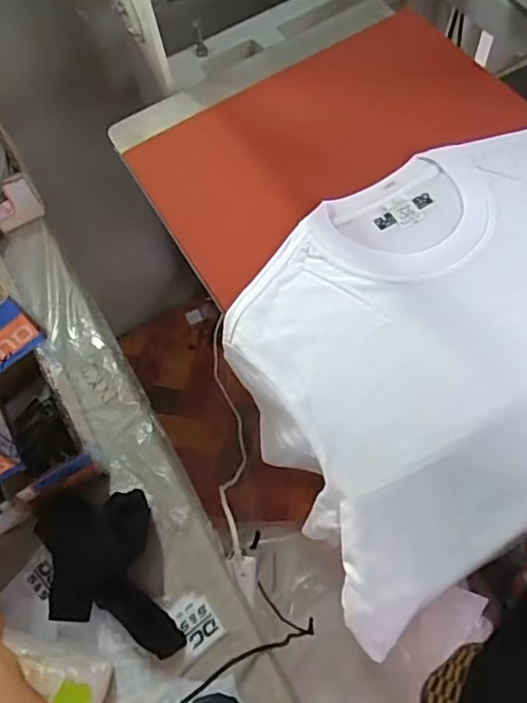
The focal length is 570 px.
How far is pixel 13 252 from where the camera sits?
74.1 centimetres

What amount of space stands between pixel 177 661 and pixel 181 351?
995 millimetres

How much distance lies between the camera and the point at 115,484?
604 millimetres

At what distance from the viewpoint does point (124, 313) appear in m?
1.351

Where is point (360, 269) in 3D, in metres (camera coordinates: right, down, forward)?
(0.091, -0.078, 0.534)

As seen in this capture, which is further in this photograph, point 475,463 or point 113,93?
point 113,93

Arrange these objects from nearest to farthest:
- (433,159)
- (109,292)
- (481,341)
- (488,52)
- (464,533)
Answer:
(464,533)
(481,341)
(433,159)
(488,52)
(109,292)

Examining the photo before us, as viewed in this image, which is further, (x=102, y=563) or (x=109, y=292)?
(x=109, y=292)

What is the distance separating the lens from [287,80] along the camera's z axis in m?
0.640

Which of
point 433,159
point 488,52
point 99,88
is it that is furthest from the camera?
point 488,52

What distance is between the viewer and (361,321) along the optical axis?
51.9cm

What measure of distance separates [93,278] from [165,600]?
0.841 m

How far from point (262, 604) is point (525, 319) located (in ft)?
1.840

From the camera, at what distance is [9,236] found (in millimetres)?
741

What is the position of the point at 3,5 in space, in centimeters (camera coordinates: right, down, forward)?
(-35.8, -47.8, 75.3)

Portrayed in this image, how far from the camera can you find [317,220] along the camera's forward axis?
0.559 m

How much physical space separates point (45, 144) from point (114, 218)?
205mm

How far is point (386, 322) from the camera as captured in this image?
51.7 centimetres

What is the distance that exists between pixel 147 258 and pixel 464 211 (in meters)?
0.807

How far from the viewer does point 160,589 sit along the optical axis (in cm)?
55.9

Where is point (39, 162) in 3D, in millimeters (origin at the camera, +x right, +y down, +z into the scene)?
(-389, -329, 963)

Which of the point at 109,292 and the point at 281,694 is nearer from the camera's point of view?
the point at 281,694

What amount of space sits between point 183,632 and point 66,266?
0.453 metres
